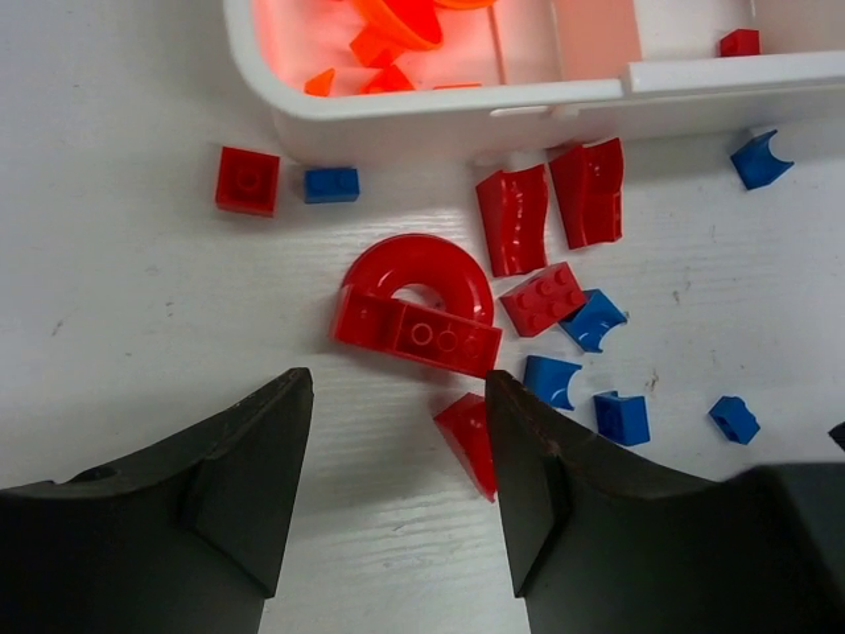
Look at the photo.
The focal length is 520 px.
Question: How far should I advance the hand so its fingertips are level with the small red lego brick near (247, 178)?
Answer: 4.3 centimeters

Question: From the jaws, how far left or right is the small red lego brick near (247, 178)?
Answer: left 4.5 centimeters

